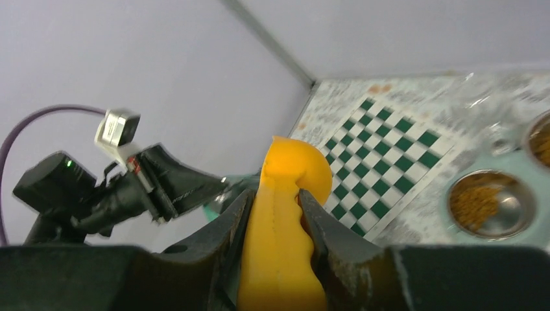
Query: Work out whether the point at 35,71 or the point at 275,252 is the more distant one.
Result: The point at 35,71
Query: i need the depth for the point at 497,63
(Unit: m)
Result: 0.587 m
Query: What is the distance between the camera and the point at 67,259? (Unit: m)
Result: 0.033 m
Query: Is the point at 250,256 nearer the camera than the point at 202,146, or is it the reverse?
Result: The point at 250,256
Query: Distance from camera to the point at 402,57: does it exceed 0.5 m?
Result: Yes
